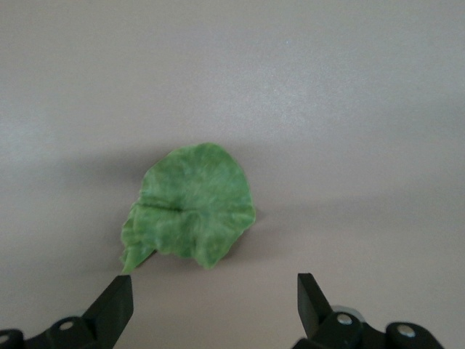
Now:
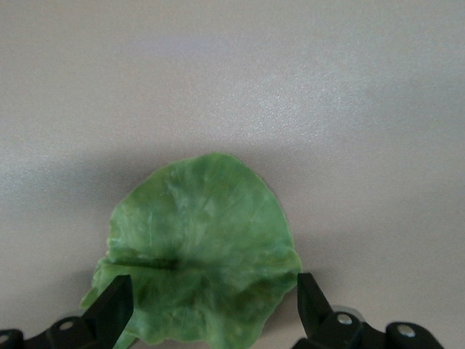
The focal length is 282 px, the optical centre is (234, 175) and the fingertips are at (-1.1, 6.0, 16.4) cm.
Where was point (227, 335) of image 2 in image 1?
[208, 249]
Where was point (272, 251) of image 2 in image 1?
[238, 203]
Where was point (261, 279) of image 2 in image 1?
[230, 219]
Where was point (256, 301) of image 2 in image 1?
[227, 231]
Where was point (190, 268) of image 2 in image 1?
[189, 209]
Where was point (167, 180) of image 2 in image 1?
[179, 157]
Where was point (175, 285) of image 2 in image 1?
[180, 219]
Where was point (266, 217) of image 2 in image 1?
[236, 183]
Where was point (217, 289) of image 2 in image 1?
[204, 222]
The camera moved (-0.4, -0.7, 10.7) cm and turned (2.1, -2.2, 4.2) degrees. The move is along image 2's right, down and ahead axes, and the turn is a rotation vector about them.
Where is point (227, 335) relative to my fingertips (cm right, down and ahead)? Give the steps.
In image 1: (208, 249)
Lens distortion: small
With the camera's turn undone = (208, 249) rotated by (-2.1, 2.2, -4.2) degrees = (225, 261)
Disparity in y = 261 − 335 = -74 px
Pixels from centre = 261 − 175 = 86 px
Depth = (focal length × move down − pixels from centre × move ahead) / disparity = (282 × (-0.7) − 86 × 10.7) / (-74) = (-197.4 − 920.2) / (-74) = -1117.6 / (-74) = 15.1 cm
Right of the camera = (x − centre x) × depth / focal length = (227 − 234) × 15.1 / 282 = -0.4 cm
Down from the camera = (y − centre y) × depth / focal length = (335 − 175) × 15.1 / 282 = 8.6 cm
From the fingertips = (right, down, depth) − fingertips = (-0.4, 8.6, 15.1) − (-1.1, 6.0, 16.4) = (0.7, 2.6, -1.3) cm
Is that point where the fingertips would close? no
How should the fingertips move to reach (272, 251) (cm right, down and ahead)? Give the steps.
In image 1: (238, 203)
Lens distortion: small
With the camera's turn undone = (238, 203) rotated by (-2.1, 2.2, -4.2) degrees = (251, 213)
Disparity in y = 213 − 251 = -38 px
Pixels from centre = 213 − 175 = 38 px
Depth = (focal length × move down − pixels from centre × move ahead) / disparity = (282 × (-0.7) − 38 × 10.7) / (-38) = (-197.4 − 406.6) / (-38) = -604 / (-38) = 15.9 cm
Right of the camera = (x − centre x) × depth / focal length = (272 − 234) × 15.9 / 282 = 2.1 cm
Down from the camera = (y − centre y) × depth / focal length = (251 − 175) × 15.9 / 282 = 4.3 cm
From the fingertips = (right, down, depth) − fingertips = (2.1, 4.3, 15.9) − (-1.1, 6.0, 16.4) = (3.2, -1.7, -0.5) cm
Is that point where the fingertips would close? maybe
